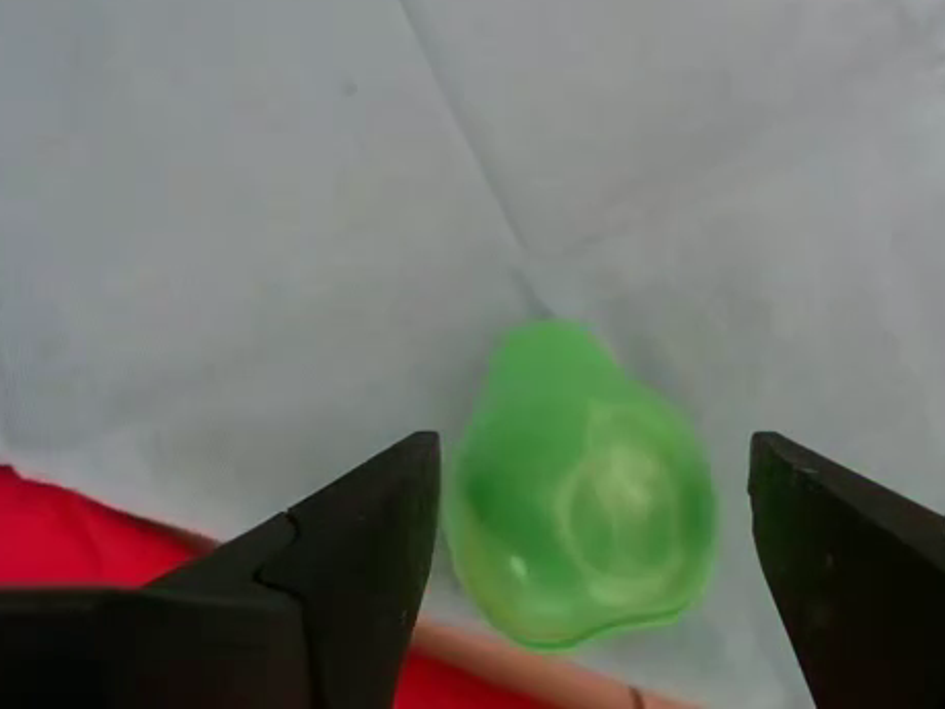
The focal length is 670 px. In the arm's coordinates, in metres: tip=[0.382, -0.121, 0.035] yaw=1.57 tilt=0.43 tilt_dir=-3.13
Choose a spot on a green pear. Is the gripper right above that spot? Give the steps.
Green pear: at (580, 508)
Going straight down, the gripper lands at: (597, 463)
Offset right in the picture ≈ -0.004 m
Offset up in the picture ≈ -0.005 m
Picture right, in the arm's axes = (cos(yaw), sin(yaw)) = (cos(1.57), sin(1.57)) = (0.001, 1.000)
Picture up, in the arm's axes = (-sin(yaw), cos(yaw)) = (-1.000, 0.001)
Move = offset right * picture right + offset up * picture up = -0.004 * (0.001, 1.000) + (-0.005) * (-1.000, 0.001) = (0.005, -0.004) m
Target = tip + move = (0.382, -0.121) + (0.005, -0.004) = (0.387, -0.125) m
Length of the move = sqrt(0.005^2 + (-0.004)^2) = 0.006 m
Lined up (within 0.02 m)? 0.006 < 0.02, so yes
